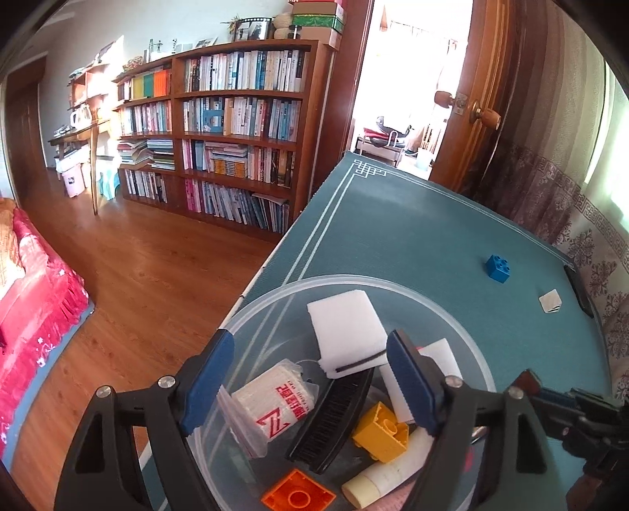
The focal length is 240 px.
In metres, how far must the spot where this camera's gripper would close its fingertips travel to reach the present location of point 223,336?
0.049

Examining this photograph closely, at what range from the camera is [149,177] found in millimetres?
1365

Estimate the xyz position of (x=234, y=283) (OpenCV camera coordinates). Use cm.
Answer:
(-36.1, 7.2, 111.4)

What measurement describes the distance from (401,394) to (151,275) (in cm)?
128.2

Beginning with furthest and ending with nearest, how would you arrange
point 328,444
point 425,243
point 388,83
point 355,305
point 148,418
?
point 388,83, point 425,243, point 355,305, point 328,444, point 148,418

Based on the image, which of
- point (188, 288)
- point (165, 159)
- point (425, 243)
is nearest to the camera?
point (425, 243)

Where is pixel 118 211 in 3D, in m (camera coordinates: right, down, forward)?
(-1.506, -0.451, 1.420)

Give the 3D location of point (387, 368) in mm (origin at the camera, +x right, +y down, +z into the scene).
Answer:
(54, 69, 152)

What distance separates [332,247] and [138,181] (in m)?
1.878

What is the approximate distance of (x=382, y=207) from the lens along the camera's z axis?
0.357m

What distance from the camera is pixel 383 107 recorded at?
7.411ft

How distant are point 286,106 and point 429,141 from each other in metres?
2.545

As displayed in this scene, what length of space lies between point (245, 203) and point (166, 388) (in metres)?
1.353

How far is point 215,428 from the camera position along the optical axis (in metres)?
0.117

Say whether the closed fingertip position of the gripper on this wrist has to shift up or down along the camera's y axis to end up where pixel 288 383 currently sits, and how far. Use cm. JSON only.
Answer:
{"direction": "down", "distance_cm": 3.0}

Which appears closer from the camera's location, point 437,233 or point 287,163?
point 437,233

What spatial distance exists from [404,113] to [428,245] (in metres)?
2.790

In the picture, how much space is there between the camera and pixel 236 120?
3.294 feet

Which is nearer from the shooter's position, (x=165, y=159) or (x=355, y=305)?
(x=355, y=305)

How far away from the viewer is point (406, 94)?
206.7cm

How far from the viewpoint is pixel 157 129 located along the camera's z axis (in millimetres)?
1117

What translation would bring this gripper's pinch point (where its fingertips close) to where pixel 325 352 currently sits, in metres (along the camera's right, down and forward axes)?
(0.010, 0.017, 0.012)

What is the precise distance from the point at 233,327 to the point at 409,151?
327.3 cm

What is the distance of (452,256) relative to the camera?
11.76 inches

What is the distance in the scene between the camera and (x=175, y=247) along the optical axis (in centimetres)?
123.5

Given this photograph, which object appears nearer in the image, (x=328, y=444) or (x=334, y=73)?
(x=328, y=444)

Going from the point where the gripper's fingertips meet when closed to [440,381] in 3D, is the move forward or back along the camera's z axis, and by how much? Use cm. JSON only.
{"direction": "back", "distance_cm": 6.1}
